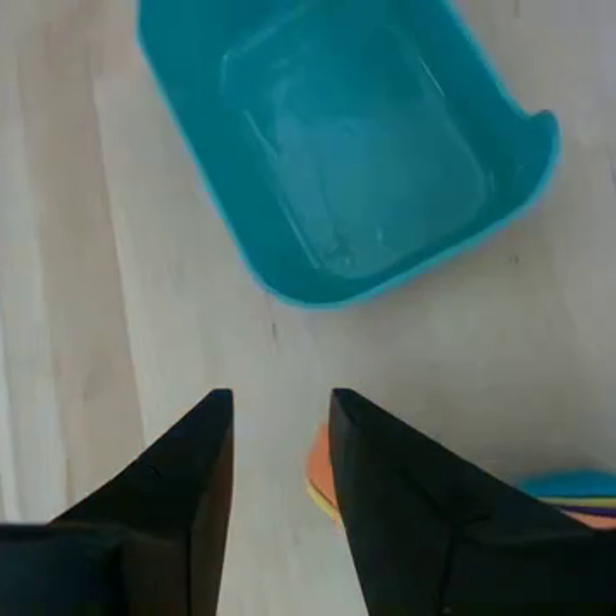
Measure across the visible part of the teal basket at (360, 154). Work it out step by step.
Real size ≈ 10.6 cm
Opposite edges: (201, 175), (472, 39)
Size in pixels = √((472 − 201)² + (175 − 39)²) = 303 px
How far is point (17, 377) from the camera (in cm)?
30.3
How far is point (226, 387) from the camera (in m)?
0.26
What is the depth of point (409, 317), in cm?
22.9
